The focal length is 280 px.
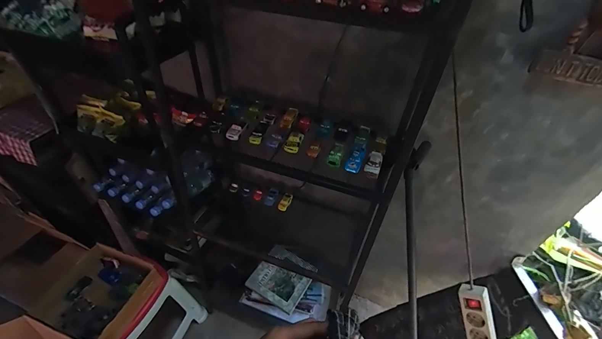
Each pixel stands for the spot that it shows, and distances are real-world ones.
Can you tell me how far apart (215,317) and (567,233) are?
1.515 meters

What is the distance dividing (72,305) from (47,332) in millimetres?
112

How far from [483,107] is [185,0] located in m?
0.824

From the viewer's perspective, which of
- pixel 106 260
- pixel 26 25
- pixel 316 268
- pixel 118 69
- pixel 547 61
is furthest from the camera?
pixel 316 268

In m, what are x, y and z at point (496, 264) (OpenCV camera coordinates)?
(0.696, 0.338, 1.002)

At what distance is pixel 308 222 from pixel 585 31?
0.959m

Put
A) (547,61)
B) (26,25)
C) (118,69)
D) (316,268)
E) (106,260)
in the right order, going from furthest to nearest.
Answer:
1. (316,268)
2. (106,260)
3. (118,69)
4. (26,25)
5. (547,61)

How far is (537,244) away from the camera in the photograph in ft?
2.838

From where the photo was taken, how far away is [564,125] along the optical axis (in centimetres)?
64.1

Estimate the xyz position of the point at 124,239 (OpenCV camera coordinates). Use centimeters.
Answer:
(-82.1, 32.8, 131.3)

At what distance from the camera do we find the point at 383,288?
4.614ft

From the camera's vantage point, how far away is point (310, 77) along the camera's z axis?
2.823 feet

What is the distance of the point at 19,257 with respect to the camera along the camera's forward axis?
126.5cm

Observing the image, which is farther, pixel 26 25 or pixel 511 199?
pixel 511 199

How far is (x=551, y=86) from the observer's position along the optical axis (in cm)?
60.0

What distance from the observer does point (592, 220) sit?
0.926 metres

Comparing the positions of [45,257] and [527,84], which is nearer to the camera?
[527,84]

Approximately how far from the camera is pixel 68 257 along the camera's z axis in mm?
1345

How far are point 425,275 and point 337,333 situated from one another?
1060 millimetres

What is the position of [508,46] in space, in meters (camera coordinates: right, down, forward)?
(0.436, -0.258, 0.593)

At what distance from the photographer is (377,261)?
1166 mm

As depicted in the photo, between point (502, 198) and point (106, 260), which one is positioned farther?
point (106, 260)

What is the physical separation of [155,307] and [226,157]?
59.7 centimetres
